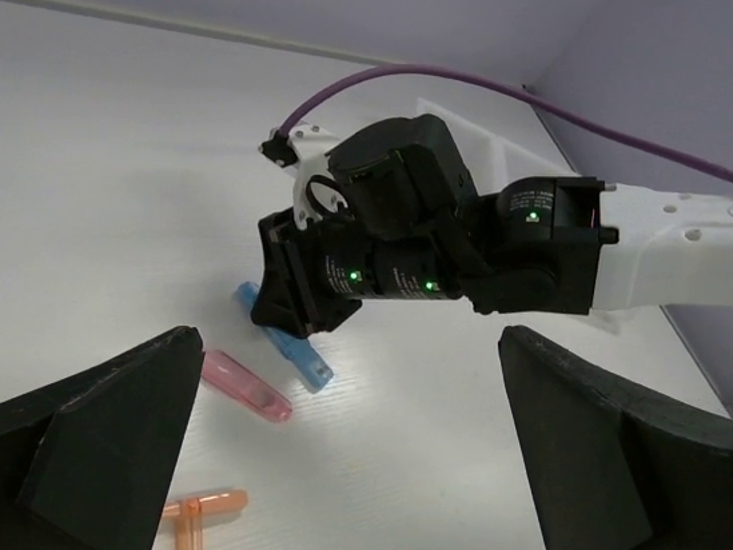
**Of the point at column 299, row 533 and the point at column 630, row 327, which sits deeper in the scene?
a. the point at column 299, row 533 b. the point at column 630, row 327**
b

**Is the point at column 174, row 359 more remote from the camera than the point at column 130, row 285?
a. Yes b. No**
b

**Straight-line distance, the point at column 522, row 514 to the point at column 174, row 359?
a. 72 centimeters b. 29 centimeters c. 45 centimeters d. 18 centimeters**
c

